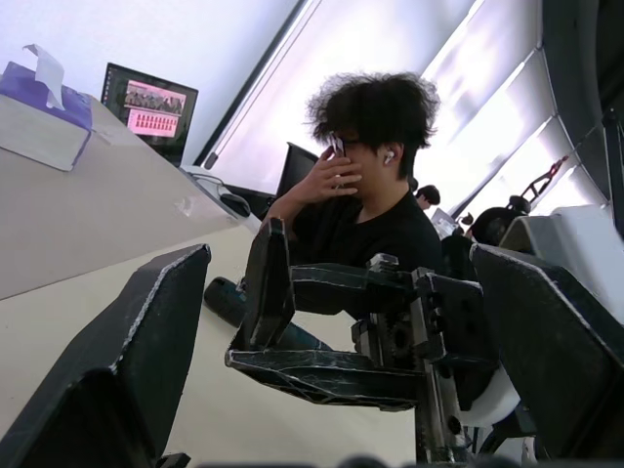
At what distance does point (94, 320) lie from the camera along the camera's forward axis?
0.065 metres

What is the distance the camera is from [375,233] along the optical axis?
88.9 cm

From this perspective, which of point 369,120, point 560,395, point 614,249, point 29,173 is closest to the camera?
point 560,395

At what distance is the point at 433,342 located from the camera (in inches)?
5.67

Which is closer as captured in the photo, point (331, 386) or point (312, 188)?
point (331, 386)

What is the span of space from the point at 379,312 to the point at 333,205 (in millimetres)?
745

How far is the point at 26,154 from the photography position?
432mm

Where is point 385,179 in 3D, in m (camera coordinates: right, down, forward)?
(0.162, -0.123, 0.862)

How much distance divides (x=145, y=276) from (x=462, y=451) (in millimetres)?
121

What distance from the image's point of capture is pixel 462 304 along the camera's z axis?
153mm

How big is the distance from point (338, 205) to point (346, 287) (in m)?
0.754

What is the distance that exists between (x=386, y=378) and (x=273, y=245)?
0.065 metres

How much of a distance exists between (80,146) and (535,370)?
505 millimetres

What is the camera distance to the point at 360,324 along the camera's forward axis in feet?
0.600

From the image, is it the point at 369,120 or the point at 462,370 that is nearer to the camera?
the point at 462,370

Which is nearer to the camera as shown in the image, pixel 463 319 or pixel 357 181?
pixel 463 319

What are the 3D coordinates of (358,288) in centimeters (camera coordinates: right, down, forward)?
(2.0, 2.3, 16.4)

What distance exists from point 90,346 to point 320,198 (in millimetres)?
815

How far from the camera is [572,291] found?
71 millimetres

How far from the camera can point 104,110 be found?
2.360 ft

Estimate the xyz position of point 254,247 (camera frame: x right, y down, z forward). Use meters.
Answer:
(-0.021, 0.005, 0.140)

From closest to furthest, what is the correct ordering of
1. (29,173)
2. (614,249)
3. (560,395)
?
1. (560,395)
2. (614,249)
3. (29,173)

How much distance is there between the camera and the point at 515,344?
0.083 meters
